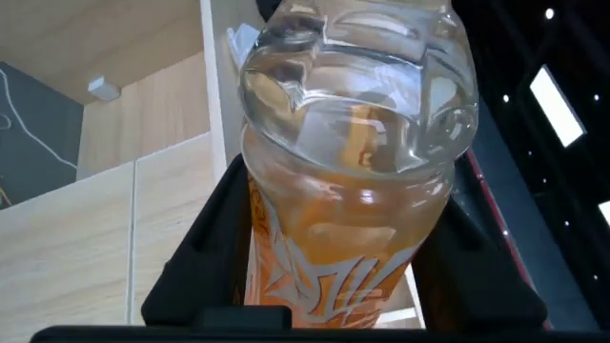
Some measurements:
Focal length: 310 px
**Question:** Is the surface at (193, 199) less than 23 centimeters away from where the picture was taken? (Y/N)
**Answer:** N

